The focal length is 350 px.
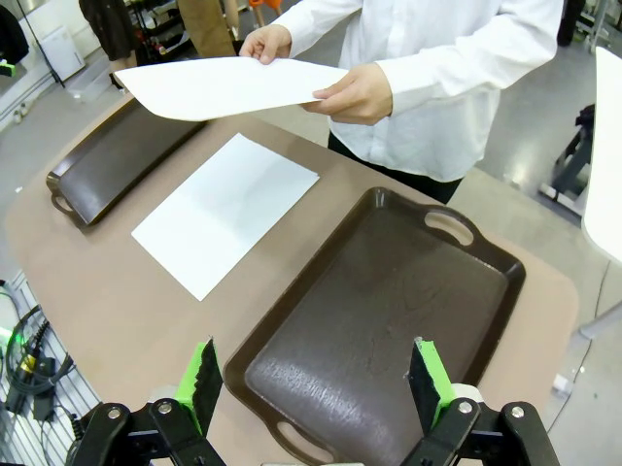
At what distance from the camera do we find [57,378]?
56.6 centimetres

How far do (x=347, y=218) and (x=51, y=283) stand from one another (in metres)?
0.58

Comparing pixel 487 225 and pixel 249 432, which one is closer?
pixel 249 432

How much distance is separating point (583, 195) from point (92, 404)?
228.5 cm

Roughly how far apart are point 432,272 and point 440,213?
9.7 centimetres

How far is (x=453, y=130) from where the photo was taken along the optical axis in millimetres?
575

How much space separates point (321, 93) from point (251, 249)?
26.6 cm

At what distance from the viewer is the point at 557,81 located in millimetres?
2167

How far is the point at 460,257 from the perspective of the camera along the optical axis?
1.652 ft

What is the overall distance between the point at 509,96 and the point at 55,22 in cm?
457.5

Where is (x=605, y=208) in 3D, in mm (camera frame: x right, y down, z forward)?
(608, -75, 543)

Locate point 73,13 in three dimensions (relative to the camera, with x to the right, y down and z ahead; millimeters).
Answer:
(-2806, -2706, 2722)

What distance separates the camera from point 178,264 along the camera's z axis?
0.55m

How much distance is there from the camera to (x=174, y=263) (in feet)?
1.81

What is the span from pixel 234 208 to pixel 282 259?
0.14 metres

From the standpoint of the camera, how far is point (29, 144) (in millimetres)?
2429

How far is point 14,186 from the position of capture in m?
2.14

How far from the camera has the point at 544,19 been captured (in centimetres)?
34.5

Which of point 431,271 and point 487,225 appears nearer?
point 431,271

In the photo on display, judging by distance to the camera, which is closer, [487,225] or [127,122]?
[127,122]

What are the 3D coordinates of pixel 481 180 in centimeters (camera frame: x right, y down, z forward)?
(89.0, -34.0, 169.0)

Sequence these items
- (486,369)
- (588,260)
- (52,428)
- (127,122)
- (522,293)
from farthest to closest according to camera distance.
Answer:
(588,260), (127,122), (52,428), (522,293), (486,369)

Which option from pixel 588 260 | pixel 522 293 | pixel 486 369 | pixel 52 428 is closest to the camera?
pixel 486 369
